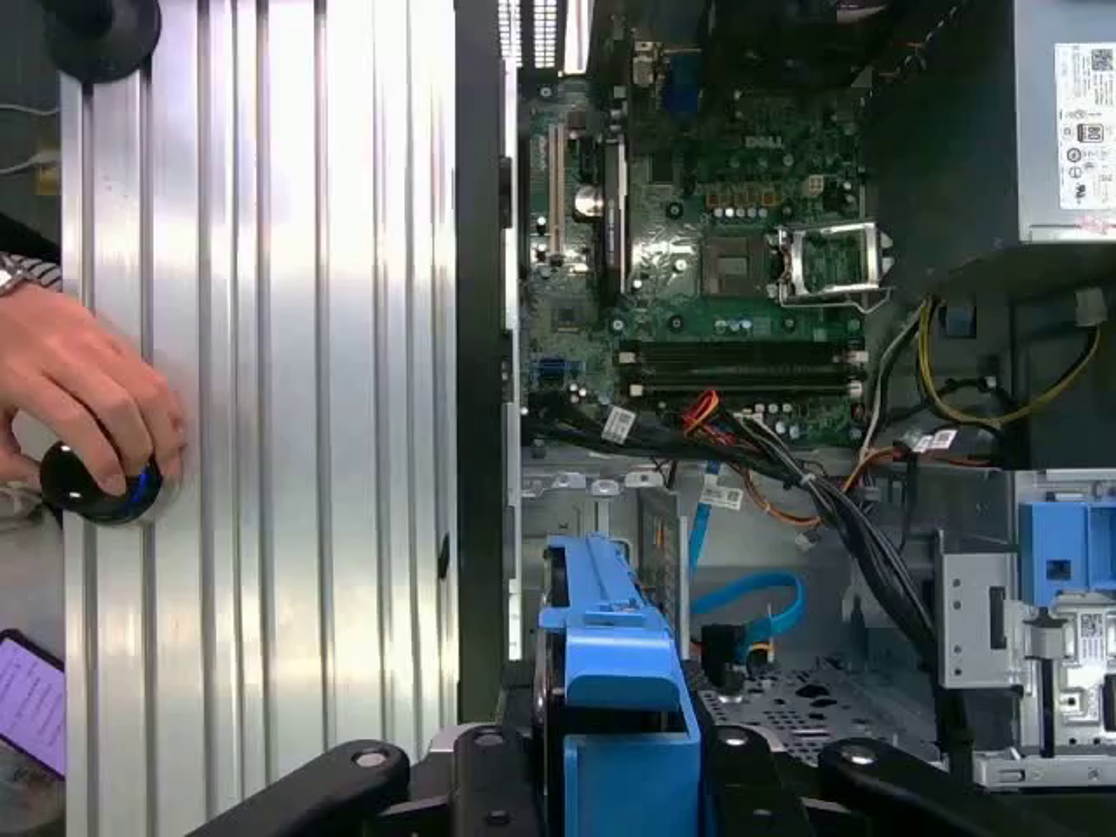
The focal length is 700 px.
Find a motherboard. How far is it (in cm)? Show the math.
Pixel: (703, 244)
Endpoints: (676, 412), (709, 91)
Apparent size = √((709 − 676)² + (412 − 91)²) = 323 px
True size ≈ 21.3 cm
Distance = focal length × true size / apparent size = 700 × 21.3 / 323 = 46.2 cm
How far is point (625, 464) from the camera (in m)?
0.421
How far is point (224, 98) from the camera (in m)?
0.470
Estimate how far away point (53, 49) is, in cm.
45.9
